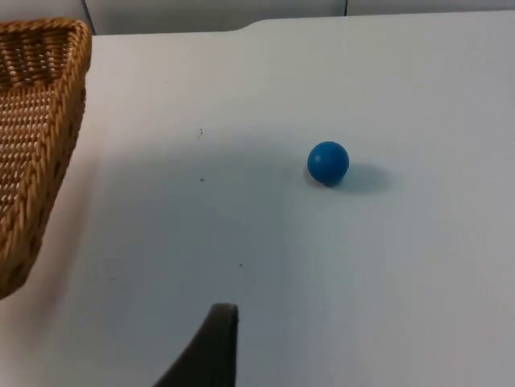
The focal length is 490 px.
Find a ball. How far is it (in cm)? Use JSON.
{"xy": [328, 162], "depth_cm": 49.5}
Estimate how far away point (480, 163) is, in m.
0.531
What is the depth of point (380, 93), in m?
0.619
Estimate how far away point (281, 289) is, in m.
0.445
